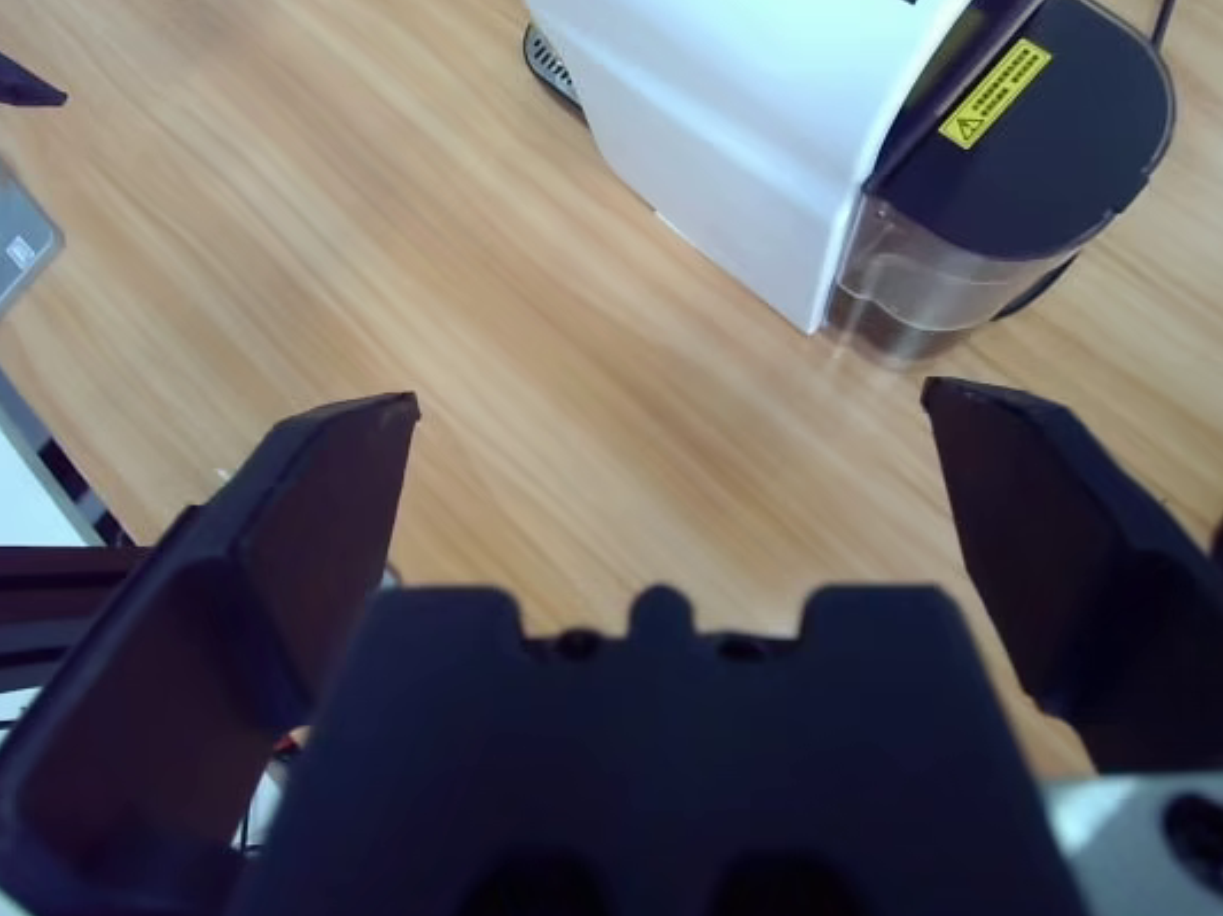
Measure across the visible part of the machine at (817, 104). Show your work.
Physical size ≈ 27.2 cm
Endpoints: (572, 104), (1175, 104)
Size in pixels = 1175 − 572 = 603 px
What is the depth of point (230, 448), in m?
0.436
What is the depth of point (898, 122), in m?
0.236
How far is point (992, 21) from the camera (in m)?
0.236
